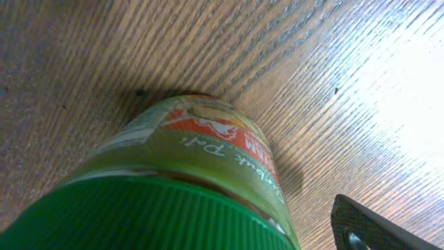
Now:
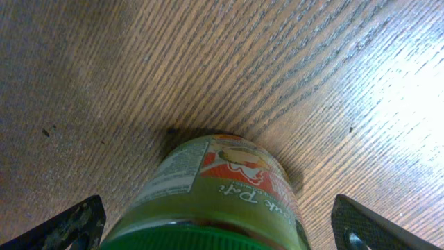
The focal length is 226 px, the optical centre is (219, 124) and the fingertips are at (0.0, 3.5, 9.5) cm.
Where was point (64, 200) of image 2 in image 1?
[26, 173]
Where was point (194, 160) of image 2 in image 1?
[158, 116]
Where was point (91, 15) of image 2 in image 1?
out of view
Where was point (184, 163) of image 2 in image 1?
[147, 119]
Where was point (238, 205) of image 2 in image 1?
[201, 157]
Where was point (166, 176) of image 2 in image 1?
[124, 131]
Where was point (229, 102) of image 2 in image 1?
[204, 59]
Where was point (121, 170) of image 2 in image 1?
[87, 138]
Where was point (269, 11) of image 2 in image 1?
out of view
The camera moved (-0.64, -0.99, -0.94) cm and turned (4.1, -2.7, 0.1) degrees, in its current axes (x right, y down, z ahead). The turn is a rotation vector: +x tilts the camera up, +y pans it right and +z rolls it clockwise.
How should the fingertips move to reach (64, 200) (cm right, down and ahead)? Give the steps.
Match in image 1: (26, 173)
Lens distortion: small
Corrected for the turn = (26, 173) rotated by (-4.1, 2.7, -0.1) degrees = (41, 188)
Shift in x = 41 − 64 = -23 px
Pixels from centre = 41 − 219 = -178 px
Depth = (focal length × move right − pixels from centre × move ahead) / shift = (226 × (-0.64) − (-178) × (-0.94)) / (-23) = (-144.64 − 167.32) / (-23) = -311.96 / (-23) = 13.6 cm
Right of the camera ≈ -9.5 cm
Down from the camera ≈ 4.6 cm
From the fingertips = (right, down, depth) − fingertips = (-9.5, 4.6, 13.6) − (0.0, 3.5, 9.5) = (-9.5, 1.1, 4.1) cm
Is that point where the fingertips would close? no
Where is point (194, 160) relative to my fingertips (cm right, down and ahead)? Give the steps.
Match in image 1: (158, 116)
Lens distortion: small
Corrected for the turn = (158, 116) rotated by (-4.1, 2.7, -0.1) degrees = (169, 132)
Shift in y = 132 − 160 = -28 px
Pixels from centre = 132 − 124 = 8 px
Depth = (focal length × move down − pixels from centre × move ahead) / shift = (226 × (-0.99) − 8 × (-0.94)) / (-28) = (-223.74 − (-7.52)) / (-28) = -216.22 / (-28) = 7.7 cm
Right of the camera = (x − centre x) × depth / focal length = (194 − 219) × 7.7 / 226 = -0.9 cm
Down from the camera = (y − centre y) × depth / focal length = (160 − 124) × 7.7 / 226 = 1.2 cm
From the fingertips = (right, down, depth) − fingertips = (-0.9, 1.2, 7.7) − (0.0, 3.5, 9.5) = (-0.9, -2.3, -1.8) cm
Is that point where the fingertips would close? no
